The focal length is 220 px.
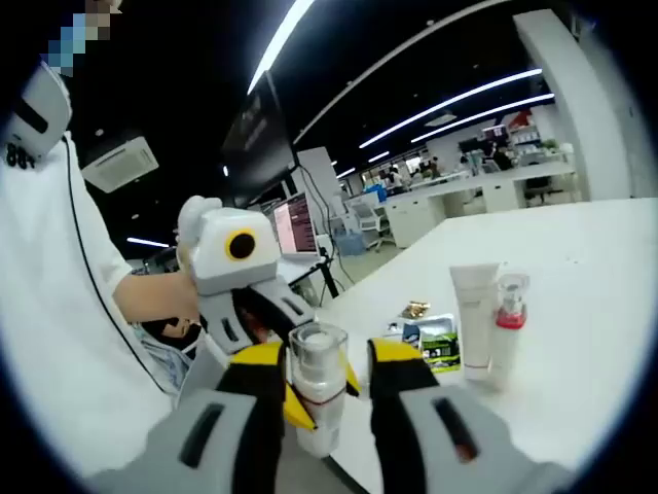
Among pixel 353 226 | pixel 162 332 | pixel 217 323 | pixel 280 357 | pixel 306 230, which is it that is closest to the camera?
pixel 280 357

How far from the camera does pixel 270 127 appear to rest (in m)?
0.550

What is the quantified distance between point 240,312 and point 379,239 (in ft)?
11.774

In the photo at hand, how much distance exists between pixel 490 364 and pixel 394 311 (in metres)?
0.320

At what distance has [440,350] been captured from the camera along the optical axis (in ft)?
1.007

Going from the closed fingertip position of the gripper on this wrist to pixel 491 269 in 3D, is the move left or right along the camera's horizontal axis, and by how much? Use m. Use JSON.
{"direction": "right", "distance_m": 0.162}

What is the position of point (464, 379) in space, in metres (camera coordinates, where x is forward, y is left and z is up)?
(0.226, -0.205, -0.199)

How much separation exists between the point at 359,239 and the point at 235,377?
366.4 cm

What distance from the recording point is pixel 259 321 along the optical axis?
0.187 m

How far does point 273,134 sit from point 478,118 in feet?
19.558

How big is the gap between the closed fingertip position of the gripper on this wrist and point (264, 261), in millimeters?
91

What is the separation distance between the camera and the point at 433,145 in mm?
4800

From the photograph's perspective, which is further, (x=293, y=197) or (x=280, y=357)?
(x=293, y=197)

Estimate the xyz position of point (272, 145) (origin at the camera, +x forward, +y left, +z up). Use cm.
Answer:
(57.6, 15.9, 29.6)

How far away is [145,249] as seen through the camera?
4136 millimetres

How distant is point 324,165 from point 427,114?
9.632 ft

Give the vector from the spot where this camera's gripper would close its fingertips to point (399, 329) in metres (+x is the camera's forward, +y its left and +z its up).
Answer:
(0.293, -0.145, -0.126)

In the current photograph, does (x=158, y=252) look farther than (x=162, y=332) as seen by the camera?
Yes

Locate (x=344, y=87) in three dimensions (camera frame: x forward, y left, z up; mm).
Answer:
(2586, -269, 2351)

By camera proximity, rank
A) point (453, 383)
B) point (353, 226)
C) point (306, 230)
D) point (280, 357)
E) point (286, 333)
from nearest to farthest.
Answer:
point (280, 357), point (286, 333), point (453, 383), point (306, 230), point (353, 226)

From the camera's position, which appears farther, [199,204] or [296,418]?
[199,204]

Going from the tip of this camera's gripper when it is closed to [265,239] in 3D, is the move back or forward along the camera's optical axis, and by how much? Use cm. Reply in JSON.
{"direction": "forward", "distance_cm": 4.3}

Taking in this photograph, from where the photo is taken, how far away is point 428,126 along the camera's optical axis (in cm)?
456.3

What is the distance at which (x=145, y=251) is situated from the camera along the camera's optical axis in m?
4.136

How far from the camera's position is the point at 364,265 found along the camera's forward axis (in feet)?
10.253

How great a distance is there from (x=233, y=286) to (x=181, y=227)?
68 mm

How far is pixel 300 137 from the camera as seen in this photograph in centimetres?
404.7
